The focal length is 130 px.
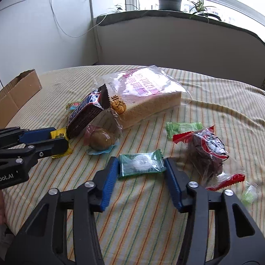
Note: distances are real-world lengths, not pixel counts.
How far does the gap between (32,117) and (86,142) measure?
0.536 feet

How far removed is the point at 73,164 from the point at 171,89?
0.501 feet

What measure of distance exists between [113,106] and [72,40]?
25.18 inches

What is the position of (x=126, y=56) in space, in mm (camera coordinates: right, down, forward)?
(-43, -454, 655)

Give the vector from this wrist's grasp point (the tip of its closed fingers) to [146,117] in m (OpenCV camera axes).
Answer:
(0.010, -0.052, 0.028)

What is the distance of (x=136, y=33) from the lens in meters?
0.523

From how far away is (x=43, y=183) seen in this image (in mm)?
111

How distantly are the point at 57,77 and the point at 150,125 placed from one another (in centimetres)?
33.2

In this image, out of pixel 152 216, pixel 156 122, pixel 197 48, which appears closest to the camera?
pixel 152 216

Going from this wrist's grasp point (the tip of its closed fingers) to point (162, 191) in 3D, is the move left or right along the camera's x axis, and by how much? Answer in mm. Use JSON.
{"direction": "right", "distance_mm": 19}

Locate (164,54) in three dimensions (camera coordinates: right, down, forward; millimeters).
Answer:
(167, -422, 566)

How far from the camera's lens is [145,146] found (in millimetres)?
136

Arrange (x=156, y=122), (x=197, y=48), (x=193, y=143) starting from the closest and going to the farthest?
(x=193, y=143) < (x=156, y=122) < (x=197, y=48)

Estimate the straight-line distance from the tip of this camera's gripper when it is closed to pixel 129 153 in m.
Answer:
0.016

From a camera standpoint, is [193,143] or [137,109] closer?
[193,143]

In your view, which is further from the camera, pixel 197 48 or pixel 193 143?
pixel 197 48

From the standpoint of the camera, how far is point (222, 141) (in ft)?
0.420

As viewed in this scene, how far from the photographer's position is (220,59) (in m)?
0.456

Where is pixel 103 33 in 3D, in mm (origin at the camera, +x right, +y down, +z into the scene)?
(-191, -594, 572)

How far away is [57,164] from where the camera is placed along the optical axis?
0.127 meters

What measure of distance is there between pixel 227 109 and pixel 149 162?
15.9 cm

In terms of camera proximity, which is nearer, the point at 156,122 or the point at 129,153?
the point at 129,153

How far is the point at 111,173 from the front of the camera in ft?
0.313

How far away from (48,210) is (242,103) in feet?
1.007

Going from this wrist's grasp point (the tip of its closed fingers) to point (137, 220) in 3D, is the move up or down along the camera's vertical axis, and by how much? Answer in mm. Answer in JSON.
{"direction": "down", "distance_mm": 42}

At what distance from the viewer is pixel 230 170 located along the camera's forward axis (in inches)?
4.01

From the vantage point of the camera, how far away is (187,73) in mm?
244
